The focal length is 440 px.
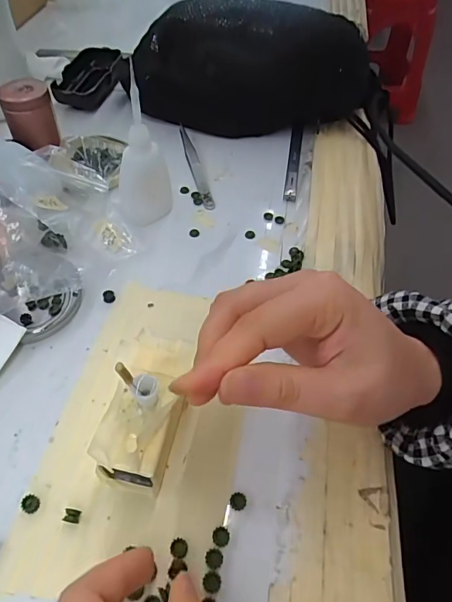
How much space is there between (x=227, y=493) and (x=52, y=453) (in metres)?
0.10

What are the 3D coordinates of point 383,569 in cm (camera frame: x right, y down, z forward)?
(7.9, 13.4, 22.8)

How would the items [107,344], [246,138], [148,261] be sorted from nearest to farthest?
[107,344] < [148,261] < [246,138]

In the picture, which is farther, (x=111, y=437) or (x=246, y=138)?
(x=246, y=138)

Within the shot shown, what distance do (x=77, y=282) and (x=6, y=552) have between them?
0.572ft

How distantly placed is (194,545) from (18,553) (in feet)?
0.29

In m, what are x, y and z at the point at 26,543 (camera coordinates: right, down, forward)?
(-0.103, 0.125, 0.226)

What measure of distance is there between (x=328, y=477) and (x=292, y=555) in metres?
0.05

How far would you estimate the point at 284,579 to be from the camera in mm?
223

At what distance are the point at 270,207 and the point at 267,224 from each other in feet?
0.08

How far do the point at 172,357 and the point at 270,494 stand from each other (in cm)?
9.3

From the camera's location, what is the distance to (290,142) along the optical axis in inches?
17.22

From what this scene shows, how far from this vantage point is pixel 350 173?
16.59 inches

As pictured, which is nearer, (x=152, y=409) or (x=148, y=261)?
(x=152, y=409)

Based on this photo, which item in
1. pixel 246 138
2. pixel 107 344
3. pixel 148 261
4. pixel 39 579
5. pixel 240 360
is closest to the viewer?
pixel 240 360

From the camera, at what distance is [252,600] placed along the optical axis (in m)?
0.22

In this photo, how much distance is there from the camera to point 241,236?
1.224 feet

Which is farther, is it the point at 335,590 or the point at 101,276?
the point at 101,276

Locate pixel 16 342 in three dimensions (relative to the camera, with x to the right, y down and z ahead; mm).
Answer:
(-140, 27, 290)

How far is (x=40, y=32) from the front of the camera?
27.91 inches

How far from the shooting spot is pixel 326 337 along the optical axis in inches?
8.05

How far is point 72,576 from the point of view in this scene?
0.719ft

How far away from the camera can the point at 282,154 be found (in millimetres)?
434
